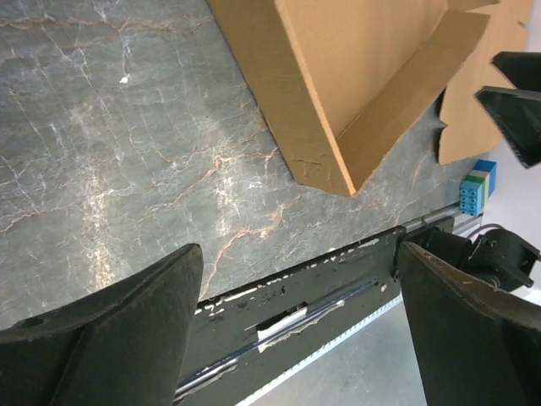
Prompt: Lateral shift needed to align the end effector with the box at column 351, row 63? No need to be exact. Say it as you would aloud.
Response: Right five centimetres.

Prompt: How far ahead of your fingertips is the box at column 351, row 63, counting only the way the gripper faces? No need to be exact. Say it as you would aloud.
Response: Twenty-four centimetres.

